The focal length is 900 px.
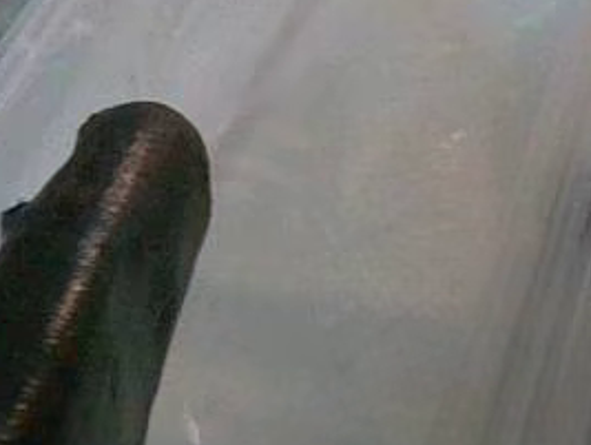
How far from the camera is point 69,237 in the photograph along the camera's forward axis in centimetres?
7.3

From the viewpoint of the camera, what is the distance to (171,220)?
88mm

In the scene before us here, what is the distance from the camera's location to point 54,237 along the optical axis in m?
0.07

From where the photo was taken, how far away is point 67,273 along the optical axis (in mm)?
70

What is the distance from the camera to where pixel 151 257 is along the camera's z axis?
0.08 metres

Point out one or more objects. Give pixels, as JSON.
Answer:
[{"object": "tray", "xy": [370, 14]}]
